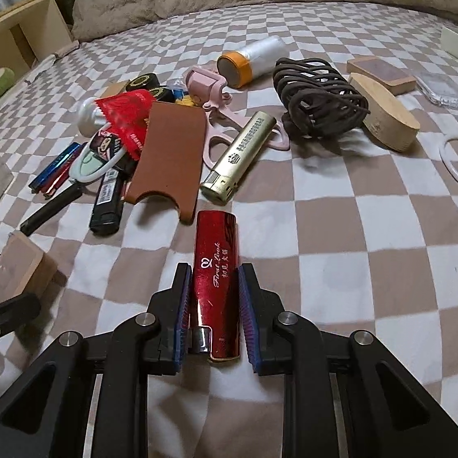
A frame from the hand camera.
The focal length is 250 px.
If you crop this photo a little at a time from the bottom edge, which of the gold lighter at (223, 180) or the red lighter at (213, 315) gets cut off first? Return JSON. -> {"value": "the red lighter"}
If the gold lighter at (223, 180) and the red lighter at (213, 315) were towed in a line straight toward the camera, would the gold lighter at (223, 180) be in front? Return JSON. -> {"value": "no"}
If a depth map placed the red lighter at (213, 315) at the distance where the gold lighter at (223, 180) really is, would the mapped distance for the red lighter at (213, 315) be too high or too low? Return JSON. -> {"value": "too high"}
